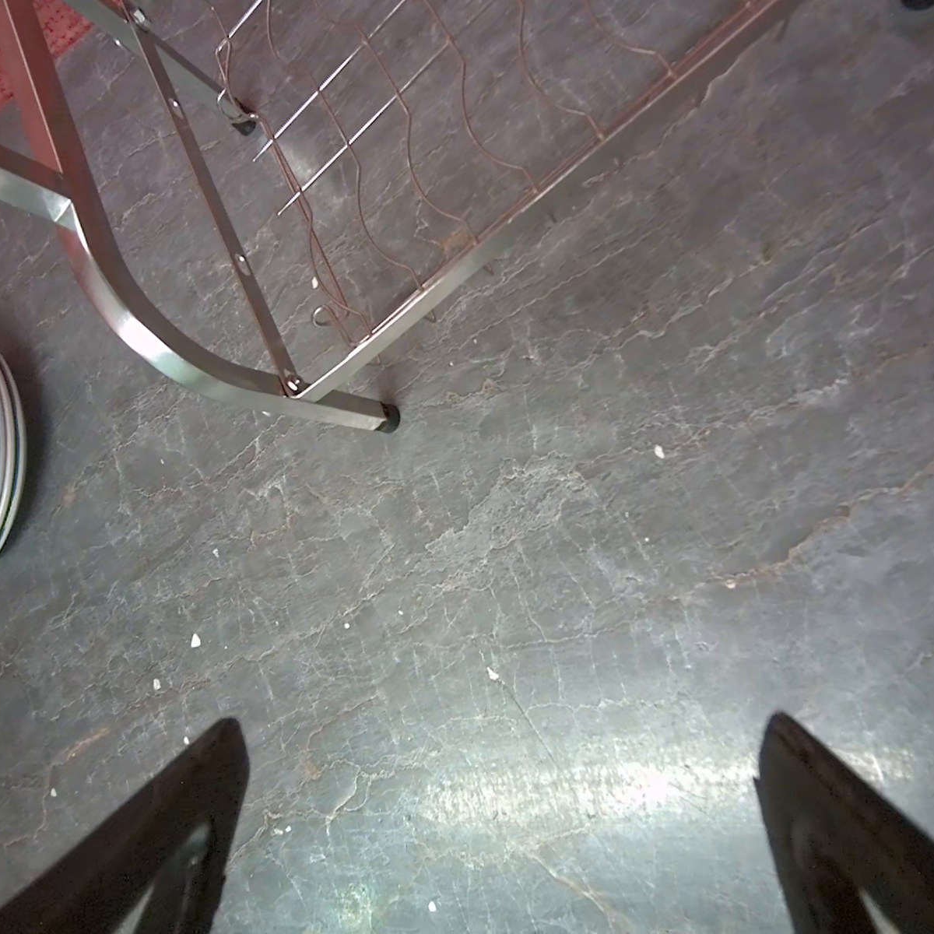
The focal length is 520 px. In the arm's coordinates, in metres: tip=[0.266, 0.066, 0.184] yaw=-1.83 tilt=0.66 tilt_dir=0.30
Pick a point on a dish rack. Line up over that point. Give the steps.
Dish rack: at (433, 121)
Going straight down, the gripper lands at: (633, 601)
Gap right in the image ≈ -0.111 m
Gap up in the image ≈ 0.253 m
Image right, in the arm's axes = (cos(yaw), sin(yaw)) = (cos(-1.83), sin(-1.83)) = (-0.256, -0.967)
Image up, in the arm's axes = (-sin(yaw), cos(yaw)) = (0.967, -0.256)
Move = gap right × image right + gap up × image up = -0.111 × (-0.256, -0.967) + 0.253 × (0.967, -0.256) = (0.273, 0.043) m
Goal = tip + move = (0.266, 0.066) + (0.273, 0.043) = (0.539, 0.109) m
Distance to move = √(0.273² + 0.043²) = 0.276 m
Lined up already (within 0.02 m)? 0.276 ≥ 0.02, so no
